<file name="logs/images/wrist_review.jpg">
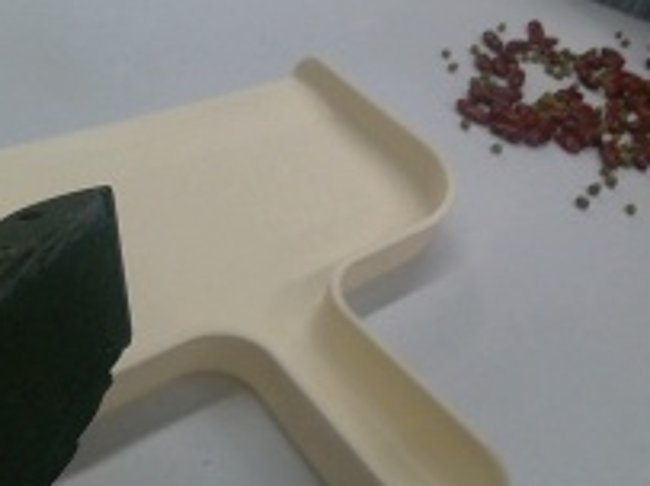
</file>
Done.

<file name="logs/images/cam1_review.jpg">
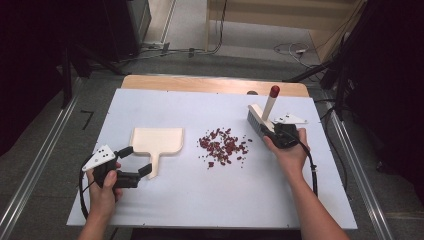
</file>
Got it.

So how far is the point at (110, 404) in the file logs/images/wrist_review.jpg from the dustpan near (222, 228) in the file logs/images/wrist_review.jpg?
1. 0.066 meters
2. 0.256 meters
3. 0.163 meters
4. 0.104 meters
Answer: 1
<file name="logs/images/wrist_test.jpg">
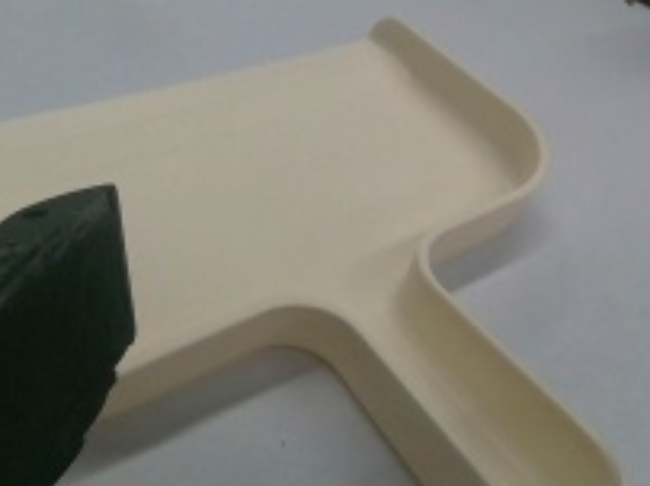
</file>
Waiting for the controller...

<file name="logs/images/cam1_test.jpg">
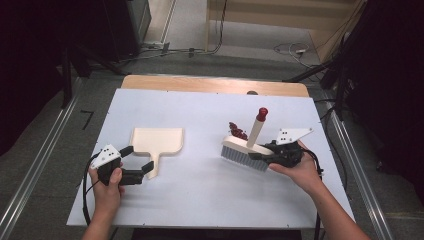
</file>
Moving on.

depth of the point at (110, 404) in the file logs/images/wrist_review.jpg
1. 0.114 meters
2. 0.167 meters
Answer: 2
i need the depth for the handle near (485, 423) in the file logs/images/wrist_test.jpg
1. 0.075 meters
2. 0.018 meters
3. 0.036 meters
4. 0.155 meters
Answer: 4
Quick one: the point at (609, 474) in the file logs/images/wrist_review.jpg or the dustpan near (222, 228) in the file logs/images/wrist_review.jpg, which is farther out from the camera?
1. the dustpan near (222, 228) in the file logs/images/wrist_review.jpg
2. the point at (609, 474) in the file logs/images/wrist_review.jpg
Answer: 1
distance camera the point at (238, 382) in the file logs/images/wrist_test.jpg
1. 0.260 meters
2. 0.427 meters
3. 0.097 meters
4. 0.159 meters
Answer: 4
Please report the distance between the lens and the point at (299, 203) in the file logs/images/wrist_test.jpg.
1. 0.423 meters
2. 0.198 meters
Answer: 2
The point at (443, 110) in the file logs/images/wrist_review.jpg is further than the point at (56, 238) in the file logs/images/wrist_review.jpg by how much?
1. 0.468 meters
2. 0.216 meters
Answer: 2
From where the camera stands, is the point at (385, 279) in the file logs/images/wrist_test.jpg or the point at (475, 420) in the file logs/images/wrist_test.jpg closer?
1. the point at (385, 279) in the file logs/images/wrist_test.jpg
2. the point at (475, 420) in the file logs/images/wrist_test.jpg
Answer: 2
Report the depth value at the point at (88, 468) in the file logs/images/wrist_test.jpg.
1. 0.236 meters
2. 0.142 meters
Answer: 2
